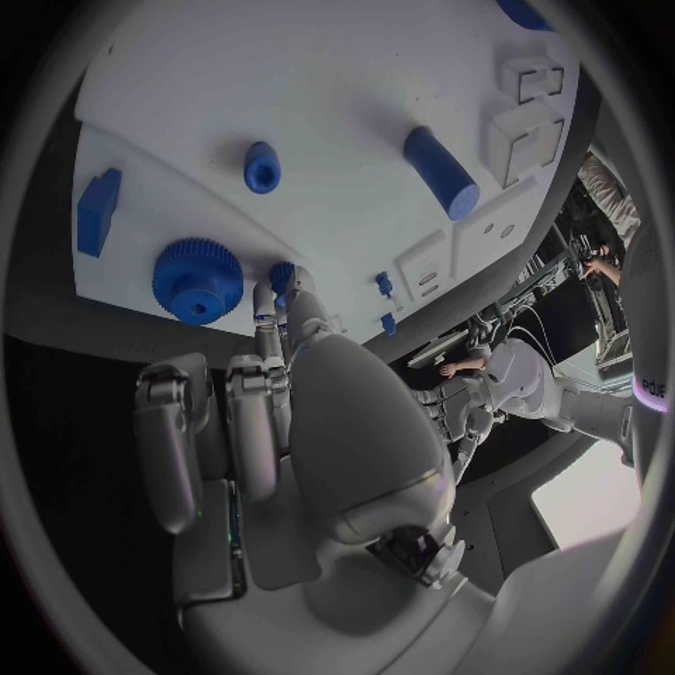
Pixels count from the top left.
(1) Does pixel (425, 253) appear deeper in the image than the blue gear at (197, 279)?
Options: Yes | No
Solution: Yes
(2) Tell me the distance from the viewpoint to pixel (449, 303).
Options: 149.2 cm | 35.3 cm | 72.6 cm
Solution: 35.3 cm
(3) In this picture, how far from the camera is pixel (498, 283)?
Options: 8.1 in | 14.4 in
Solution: 14.4 in
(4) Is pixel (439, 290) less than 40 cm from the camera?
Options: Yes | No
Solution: Yes
